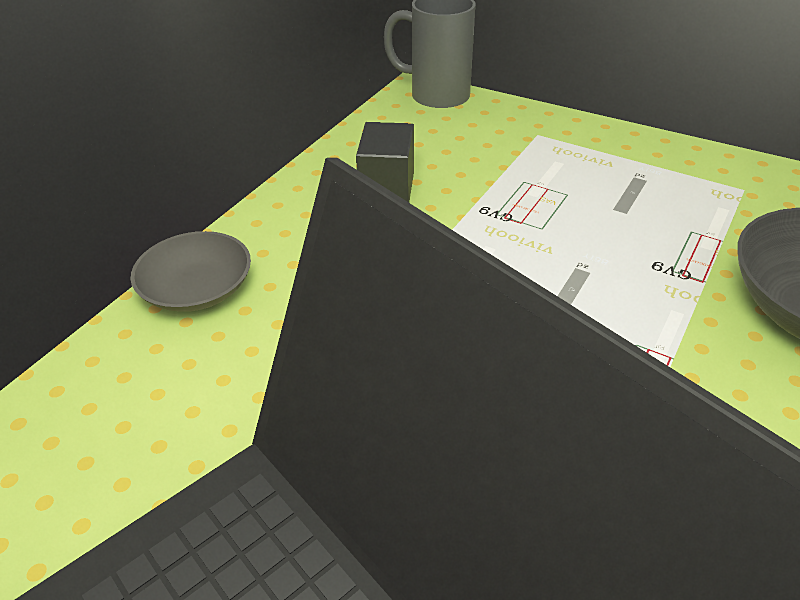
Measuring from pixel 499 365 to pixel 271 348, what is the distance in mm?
257

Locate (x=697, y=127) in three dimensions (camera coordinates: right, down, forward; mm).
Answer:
(1137, -659, 2633)

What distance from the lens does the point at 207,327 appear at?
52.7 cm

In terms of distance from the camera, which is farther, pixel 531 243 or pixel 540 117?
pixel 540 117

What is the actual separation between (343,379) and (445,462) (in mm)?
75

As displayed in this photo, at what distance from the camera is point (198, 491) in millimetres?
408

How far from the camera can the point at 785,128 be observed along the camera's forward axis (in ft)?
8.592

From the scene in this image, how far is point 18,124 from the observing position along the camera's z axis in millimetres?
2722

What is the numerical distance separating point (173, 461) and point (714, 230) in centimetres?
48.2

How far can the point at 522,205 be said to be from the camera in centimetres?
63.9

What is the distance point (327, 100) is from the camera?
2838mm

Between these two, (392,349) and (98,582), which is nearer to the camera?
(392,349)

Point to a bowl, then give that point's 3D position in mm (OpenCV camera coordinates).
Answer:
(191, 271), at (-172, -24, 570)

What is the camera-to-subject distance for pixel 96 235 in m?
2.180

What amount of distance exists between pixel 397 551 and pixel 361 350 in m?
0.104

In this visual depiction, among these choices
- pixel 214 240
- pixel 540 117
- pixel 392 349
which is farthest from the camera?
pixel 540 117

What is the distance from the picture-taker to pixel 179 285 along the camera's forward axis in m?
0.557

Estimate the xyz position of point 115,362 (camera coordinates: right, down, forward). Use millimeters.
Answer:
(-207, 45, 501)
